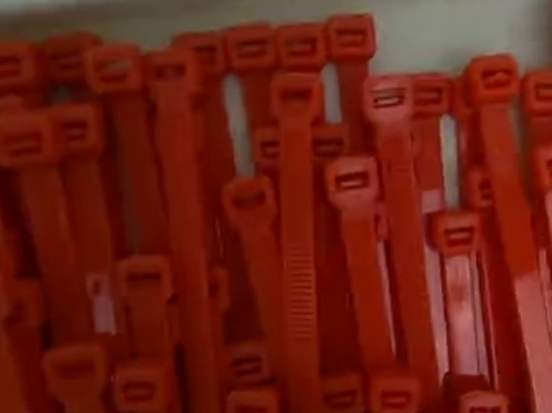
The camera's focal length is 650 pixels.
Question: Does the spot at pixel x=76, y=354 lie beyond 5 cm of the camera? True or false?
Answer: True.

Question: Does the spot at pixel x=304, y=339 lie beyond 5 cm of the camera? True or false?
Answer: True.

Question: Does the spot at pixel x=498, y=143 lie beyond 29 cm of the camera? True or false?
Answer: False.

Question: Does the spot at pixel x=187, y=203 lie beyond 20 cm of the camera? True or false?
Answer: False.

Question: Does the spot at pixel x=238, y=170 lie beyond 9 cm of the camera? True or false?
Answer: True.

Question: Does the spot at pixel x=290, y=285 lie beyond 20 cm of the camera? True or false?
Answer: False.

